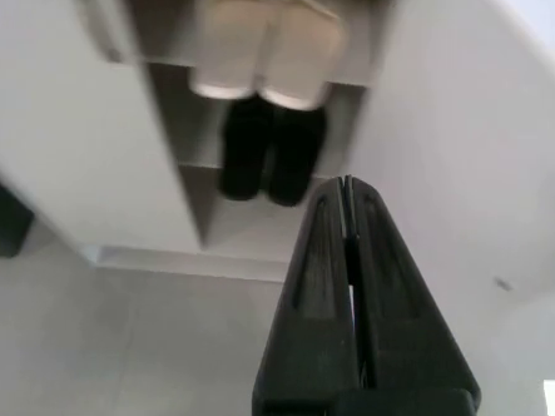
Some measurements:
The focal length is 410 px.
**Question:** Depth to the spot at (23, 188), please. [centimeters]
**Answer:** 74.1 cm

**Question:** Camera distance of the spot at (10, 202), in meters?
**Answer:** 0.951 m

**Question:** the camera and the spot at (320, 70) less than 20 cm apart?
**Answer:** No

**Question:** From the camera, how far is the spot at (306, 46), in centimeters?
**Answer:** 51.3 cm

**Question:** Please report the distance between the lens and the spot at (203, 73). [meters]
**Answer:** 0.501 m

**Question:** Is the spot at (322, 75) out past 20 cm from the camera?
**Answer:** Yes

